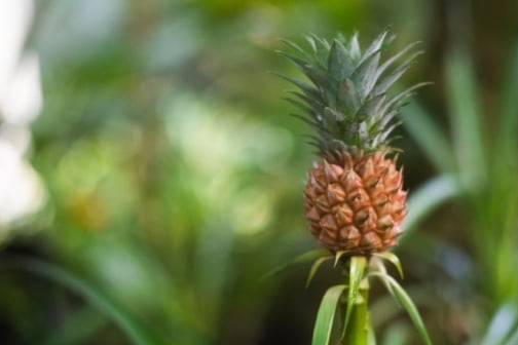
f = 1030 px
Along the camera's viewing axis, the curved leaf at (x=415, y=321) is 97.8 cm out.
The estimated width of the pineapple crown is 13.0 cm.
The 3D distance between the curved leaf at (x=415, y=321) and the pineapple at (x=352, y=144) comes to 17.9 cm.
